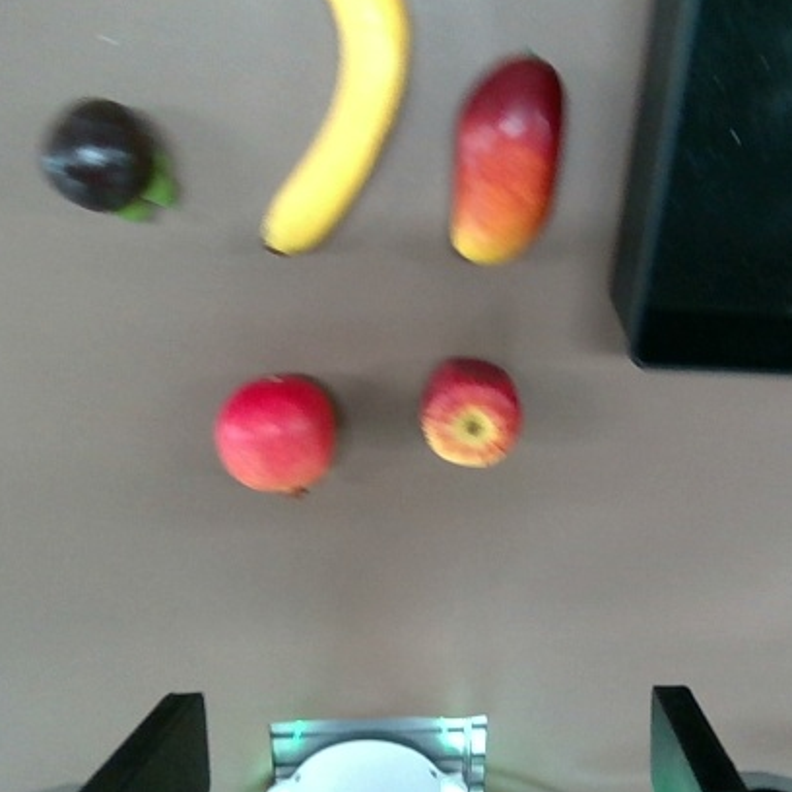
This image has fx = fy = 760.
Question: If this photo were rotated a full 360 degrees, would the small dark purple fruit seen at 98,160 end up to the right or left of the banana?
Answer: left

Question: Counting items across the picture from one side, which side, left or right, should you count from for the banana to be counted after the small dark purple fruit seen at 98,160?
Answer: left

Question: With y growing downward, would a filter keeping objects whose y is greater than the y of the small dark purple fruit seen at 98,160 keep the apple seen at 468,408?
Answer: yes

